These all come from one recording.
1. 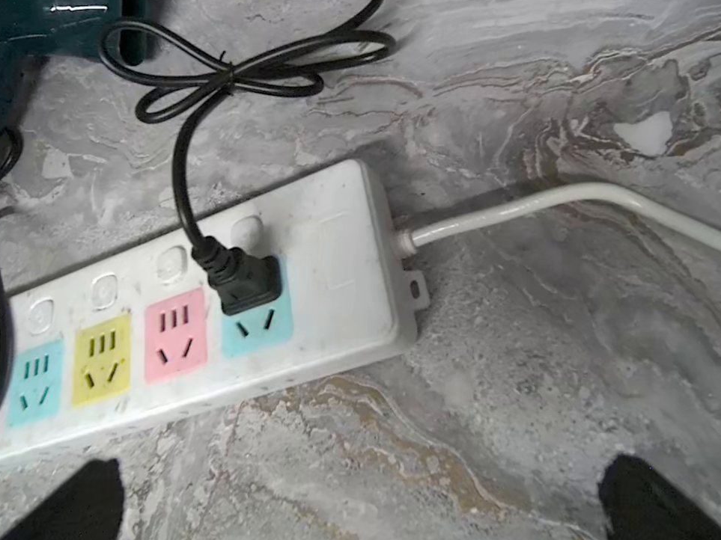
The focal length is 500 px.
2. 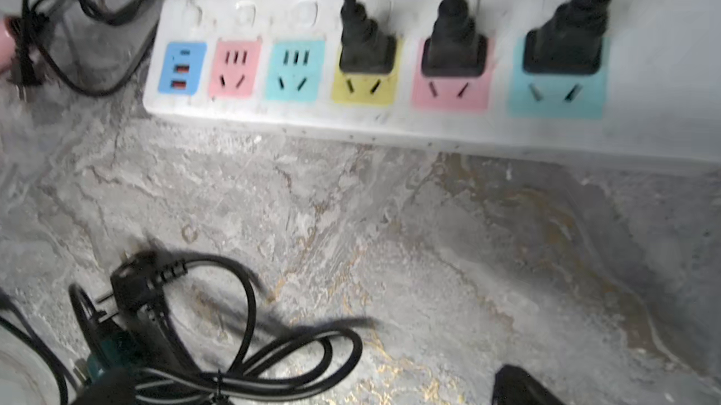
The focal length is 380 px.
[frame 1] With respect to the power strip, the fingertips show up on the right side of the frame.
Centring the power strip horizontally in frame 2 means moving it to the right.
